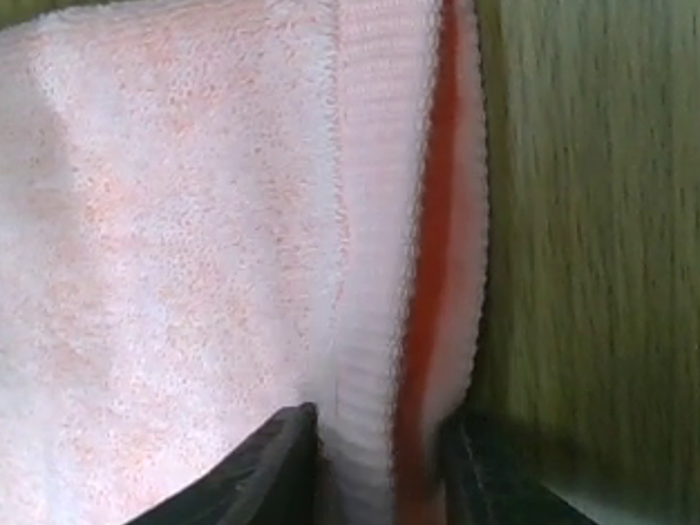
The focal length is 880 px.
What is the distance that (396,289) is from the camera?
13.0cm

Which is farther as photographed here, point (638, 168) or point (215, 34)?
point (215, 34)

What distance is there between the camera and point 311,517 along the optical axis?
0.488ft

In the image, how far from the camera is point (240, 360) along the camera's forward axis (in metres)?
0.156

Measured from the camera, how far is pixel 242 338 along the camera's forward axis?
0.154m

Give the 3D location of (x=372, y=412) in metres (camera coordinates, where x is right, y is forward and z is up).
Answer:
(0.004, 0.134, -0.023)

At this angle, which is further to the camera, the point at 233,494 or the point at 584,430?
the point at 584,430

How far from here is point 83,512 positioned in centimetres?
19.1

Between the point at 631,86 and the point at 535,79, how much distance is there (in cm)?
1.4

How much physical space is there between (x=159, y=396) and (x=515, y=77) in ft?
0.295

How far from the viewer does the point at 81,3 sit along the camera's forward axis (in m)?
0.165

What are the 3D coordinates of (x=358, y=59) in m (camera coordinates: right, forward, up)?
(0.001, 0.129, 0.029)

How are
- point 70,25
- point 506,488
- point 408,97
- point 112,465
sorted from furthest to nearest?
1. point 112,465
2. point 70,25
3. point 408,97
4. point 506,488

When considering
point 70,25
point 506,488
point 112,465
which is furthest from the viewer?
point 112,465

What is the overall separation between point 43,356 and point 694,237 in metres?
0.131

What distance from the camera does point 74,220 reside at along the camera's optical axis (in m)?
0.168

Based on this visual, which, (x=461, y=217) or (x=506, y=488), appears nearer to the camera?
(x=506, y=488)

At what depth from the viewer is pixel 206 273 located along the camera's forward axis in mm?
155

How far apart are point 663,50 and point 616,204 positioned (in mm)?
22

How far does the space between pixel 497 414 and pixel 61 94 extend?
3.74 inches

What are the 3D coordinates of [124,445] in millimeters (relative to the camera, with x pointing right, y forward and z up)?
(-45, 178, -37)

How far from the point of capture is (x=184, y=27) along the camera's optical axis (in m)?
0.145

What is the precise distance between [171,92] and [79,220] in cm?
3.4
